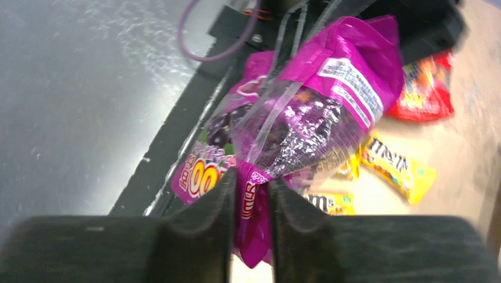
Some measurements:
Rotate this picture by 180°. Which side is the red pouch @ (x=423, y=105) on relative to the purple pouch @ (x=306, y=124), left or right?
(A) right
(B) left
B
Would a right-to-left scan of this photo reach the packet @ (x=409, y=175) before the purple pouch @ (x=306, y=124)?
(A) yes
(B) no
A
To get closer to the red pouch @ (x=423, y=105), which way should the gripper slide sideways in the camera's view, left or right?
(A) right
(B) left
A
If this image were displayed mirrored, would the packet @ (x=409, y=175) show up on the left or right half?
(A) right
(B) left
B
Moving at the same steady speed straight from the camera, which could the gripper reach first, the purple pouch @ (x=306, y=124) or the packet @ (x=409, y=175)?
(A) the packet
(B) the purple pouch
B
Would a student be correct in claiming the camera is closer to the purple pouch @ (x=306, y=124) than to the packet @ (x=409, y=175)?
(A) yes
(B) no
A
